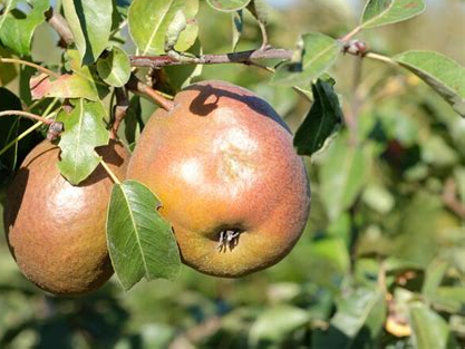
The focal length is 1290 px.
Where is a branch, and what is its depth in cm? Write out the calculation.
Pixel: (213, 58)
Edges: (131, 62), (292, 54)
Size in pixels = √((292 - 131)² + (62 - 54)²) = 161 px
Real size ≈ 6.3 cm
Depth = focal length · real size / size in pixels = 1290 · 6.3 / 161 = 50.5 cm
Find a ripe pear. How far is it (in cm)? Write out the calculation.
Pixel: (225, 177)
Edges: (183, 90), (265, 267)
Size in pixels = √((265 - 183)² + (267 - 90)²) = 195 px
Real size ≈ 7.7 cm
Depth = focal length · real size / size in pixels = 1290 · 7.7 / 195 = 50.9 cm
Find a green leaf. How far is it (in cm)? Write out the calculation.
Pixel: (139, 236)
Edges: (124, 182), (152, 278)
Size in pixels = √((152 - 124)² + (278 - 182)²) = 100 px
Real size ≈ 3.9 cm
Depth = focal length · real size / size in pixels = 1290 · 3.9 / 100 = 50.3 cm
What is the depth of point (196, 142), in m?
0.506
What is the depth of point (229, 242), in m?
0.519
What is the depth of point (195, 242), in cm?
51.4
